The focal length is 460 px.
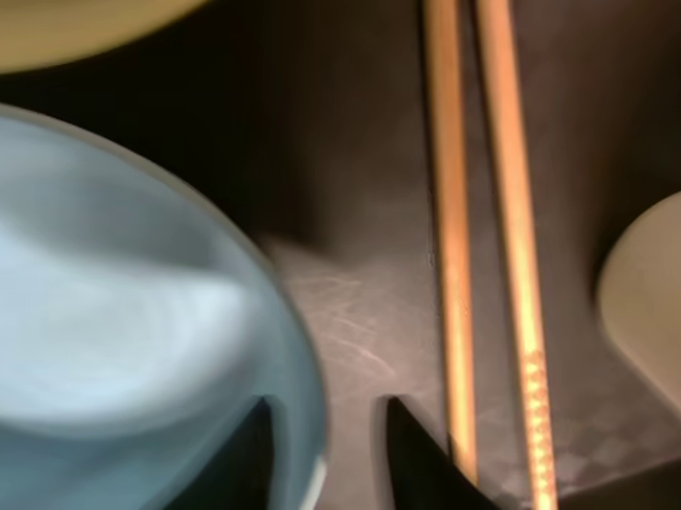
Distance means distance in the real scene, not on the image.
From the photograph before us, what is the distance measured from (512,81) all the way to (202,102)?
0.250 feet

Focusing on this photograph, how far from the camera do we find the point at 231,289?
0.115 m

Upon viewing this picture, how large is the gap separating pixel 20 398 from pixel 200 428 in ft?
0.158

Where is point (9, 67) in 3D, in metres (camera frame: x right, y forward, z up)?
(-0.064, 0.086, 0.036)

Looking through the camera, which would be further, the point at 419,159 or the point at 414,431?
the point at 419,159

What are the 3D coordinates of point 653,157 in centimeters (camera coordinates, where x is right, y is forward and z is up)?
(8.8, 13.2, 2.7)

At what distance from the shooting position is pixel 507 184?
12.4 centimetres

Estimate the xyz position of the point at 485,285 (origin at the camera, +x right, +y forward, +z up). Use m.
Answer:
(0.043, 0.137, -0.009)

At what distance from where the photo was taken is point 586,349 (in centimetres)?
15.1

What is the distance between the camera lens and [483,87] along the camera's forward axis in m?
0.117

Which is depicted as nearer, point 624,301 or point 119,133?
point 119,133

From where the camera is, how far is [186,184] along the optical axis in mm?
114

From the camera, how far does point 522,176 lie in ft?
0.409

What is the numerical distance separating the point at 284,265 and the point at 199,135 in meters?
0.040

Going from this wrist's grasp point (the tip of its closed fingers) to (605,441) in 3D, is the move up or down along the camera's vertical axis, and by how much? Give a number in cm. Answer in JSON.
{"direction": "down", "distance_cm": 3.3}

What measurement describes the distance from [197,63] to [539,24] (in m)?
0.084

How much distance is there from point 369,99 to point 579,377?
115mm

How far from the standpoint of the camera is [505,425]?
0.516 ft

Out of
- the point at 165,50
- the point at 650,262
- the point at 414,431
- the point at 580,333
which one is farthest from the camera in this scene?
the point at 580,333

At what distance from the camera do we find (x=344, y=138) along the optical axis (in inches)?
4.57

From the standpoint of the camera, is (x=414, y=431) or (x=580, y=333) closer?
(x=414, y=431)

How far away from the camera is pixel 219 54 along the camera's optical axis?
105mm

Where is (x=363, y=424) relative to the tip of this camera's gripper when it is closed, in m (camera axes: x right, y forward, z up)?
(0.012, 0.053, -0.021)

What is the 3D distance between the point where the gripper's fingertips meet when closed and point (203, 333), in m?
0.042

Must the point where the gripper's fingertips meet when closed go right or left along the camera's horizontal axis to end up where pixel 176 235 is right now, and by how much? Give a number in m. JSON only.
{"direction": "left", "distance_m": 0.035}

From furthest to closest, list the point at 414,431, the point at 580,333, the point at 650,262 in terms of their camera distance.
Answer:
the point at 580,333, the point at 650,262, the point at 414,431
